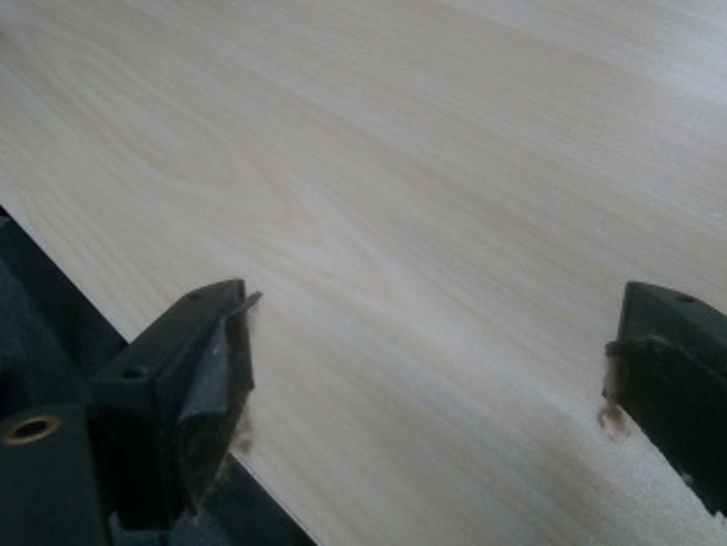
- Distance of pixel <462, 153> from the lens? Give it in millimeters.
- 174 millimeters.
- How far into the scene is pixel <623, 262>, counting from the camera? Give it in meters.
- 0.143 meters.
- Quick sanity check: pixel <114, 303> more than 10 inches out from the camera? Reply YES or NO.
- NO.
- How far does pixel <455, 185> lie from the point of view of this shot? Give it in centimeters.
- 16.8 centimeters.
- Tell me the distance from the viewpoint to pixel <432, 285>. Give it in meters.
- 0.151 meters.
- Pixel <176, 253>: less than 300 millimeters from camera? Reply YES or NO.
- YES.
